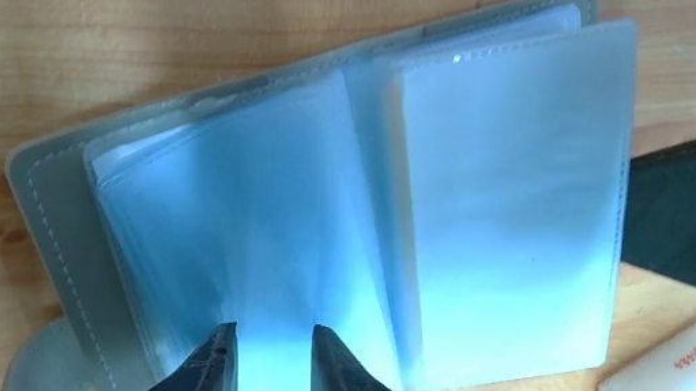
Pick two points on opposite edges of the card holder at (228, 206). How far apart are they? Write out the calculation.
Physical size: about 13.5 cm
Edges: (68, 316), (625, 162)
Size in the image = sqrt((625 - 68)^2 + (316 - 162)^2) = 578 px
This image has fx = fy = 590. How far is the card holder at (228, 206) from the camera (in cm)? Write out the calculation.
Distance = focal length * physical size / size in the image = 590 * 13.5 / 578 = 13.8 cm
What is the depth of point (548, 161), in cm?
13.9
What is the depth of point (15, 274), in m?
0.129
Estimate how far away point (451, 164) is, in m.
0.138
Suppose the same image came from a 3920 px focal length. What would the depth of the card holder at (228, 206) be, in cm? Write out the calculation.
Distance = focal length * physical size / size in the image = 3920 * 13.5 / 578 = 91.6 cm
